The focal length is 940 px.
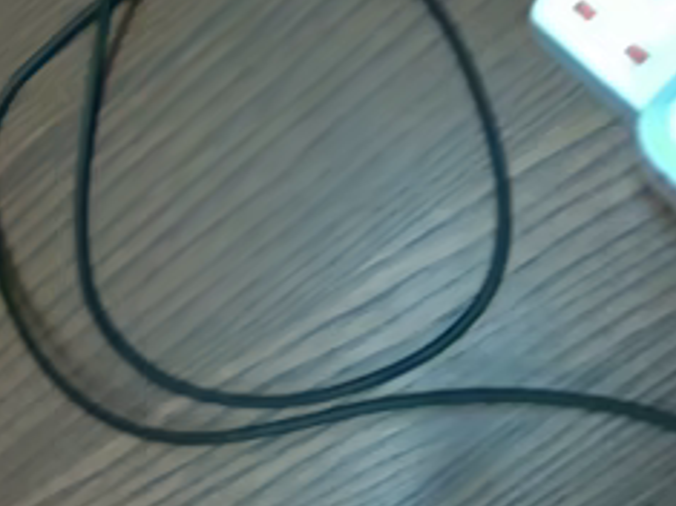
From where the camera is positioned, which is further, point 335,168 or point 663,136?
point 335,168

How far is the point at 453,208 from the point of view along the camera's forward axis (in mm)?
326

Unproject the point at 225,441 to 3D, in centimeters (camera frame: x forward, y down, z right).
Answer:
(33.2, 6.7, -4.0)

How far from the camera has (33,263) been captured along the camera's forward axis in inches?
14.20

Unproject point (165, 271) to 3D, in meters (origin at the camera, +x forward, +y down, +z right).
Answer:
(0.347, 0.007, -0.064)

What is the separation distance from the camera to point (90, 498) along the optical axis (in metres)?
0.340

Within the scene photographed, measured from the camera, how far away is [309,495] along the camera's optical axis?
0.322 m

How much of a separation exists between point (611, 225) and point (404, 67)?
9.2cm

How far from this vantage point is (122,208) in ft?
1.167

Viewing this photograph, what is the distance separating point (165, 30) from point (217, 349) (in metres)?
0.126

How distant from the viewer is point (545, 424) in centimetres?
30.8

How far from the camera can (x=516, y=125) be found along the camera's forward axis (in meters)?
0.326

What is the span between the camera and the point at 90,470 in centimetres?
34.2

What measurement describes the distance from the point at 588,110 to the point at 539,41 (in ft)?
0.096

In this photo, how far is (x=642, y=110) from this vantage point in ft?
0.877

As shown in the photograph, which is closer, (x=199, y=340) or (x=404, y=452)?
(x=404, y=452)

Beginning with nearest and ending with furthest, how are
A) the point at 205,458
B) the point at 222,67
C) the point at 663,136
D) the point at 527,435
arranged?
the point at 663,136 < the point at 527,435 < the point at 205,458 < the point at 222,67

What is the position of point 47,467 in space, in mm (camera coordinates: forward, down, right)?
(346, 80, -109)

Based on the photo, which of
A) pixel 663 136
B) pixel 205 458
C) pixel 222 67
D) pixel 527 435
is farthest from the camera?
pixel 222 67

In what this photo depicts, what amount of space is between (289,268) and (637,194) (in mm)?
122

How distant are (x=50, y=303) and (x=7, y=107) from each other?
8.3cm

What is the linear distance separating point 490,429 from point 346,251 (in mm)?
79
